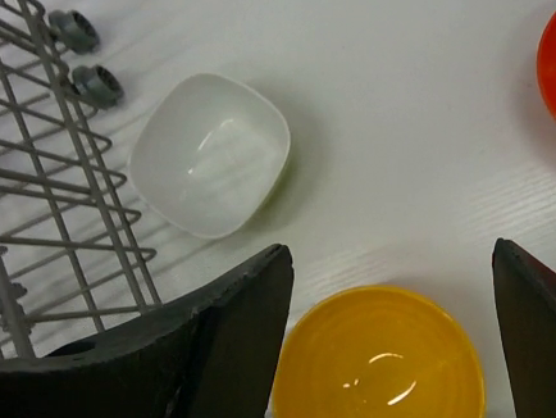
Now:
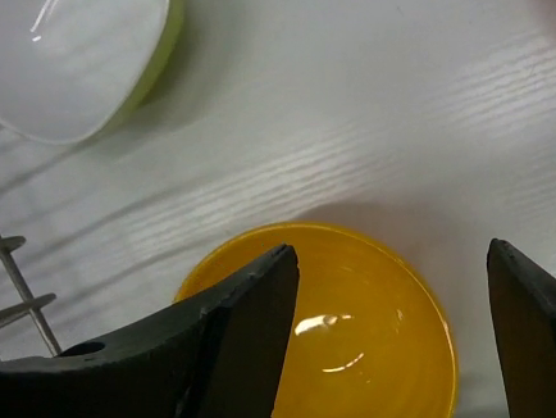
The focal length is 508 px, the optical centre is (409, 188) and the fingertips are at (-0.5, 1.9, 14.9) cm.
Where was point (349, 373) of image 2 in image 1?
[404, 406]
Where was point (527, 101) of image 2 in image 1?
[523, 203]
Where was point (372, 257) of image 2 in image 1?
[418, 310]
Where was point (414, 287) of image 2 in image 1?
[452, 333]
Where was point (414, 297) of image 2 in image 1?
[452, 342]
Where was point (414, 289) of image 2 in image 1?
[452, 335]
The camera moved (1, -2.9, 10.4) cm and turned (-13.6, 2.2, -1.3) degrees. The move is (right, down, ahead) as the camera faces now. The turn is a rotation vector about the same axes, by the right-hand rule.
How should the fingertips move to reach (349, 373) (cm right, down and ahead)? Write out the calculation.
Same point in image 1: (404, 406)
Lens distortion: small
Without the rotation = (404, 406) rotated by (13.6, -2.2, 1.3) degrees = (382, 274)
Shift in y = 274 - 373 = -99 px
Pixels from centre = 274 - 188 = 86 px
Depth = (focal length · move down - pixels from centre · move ahead) / shift = (508 · (-2.9) - 86 · 10.4) / (-99) = (-1473.2 - 894.4) / (-99) = -2367.6 / (-99) = 23.9 cm
Right of the camera = (x - centre x) · depth / focal length = (349 - 409) · 23.9 / 508 = -2.8 cm
Down from the camera = (y - centre y) · depth / focal length = (373 - 188) · 23.9 / 508 = 8.7 cm
Offset = (right, down, depth) - fingertips = (-2.8, 8.7, 23.9) - (-0.5, 1.9, 14.9) = (-2.3, 6.8, 9.0) cm
Between the fingers? no
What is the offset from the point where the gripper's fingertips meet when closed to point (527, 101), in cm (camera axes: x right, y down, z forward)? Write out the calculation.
Same point in image 1: (523, 203)
Lens distortion: small
Without the rotation = (523, 203) rotated by (13.6, -2.2, 1.3) degrees = (506, 84)
Shift in x = 506 - 527 = -21 px
Pixels from centre = 506 - 409 = 97 px
Depth = (focal length · move right - pixels from centre · move ahead) / shift = (508 · 1 - 97 · 10.4) / (-21) = (508 - 1008.8) / (-21) = -500.8 / (-21) = 23.8 cm
Right of the camera = (x - centre x) · depth / focal length = (527 - 409) · 23.8 / 508 = 5.5 cm
Down from the camera = (y - centre y) · depth / focal length = (101 - 188) · 23.8 / 508 = -4.1 cm
Offset = (right, down, depth) - fingertips = (5.5, -4.1, 23.8) - (-0.5, 1.9, 14.9) = (6.0, -6.0, 8.9) cm
Between the fingers? no
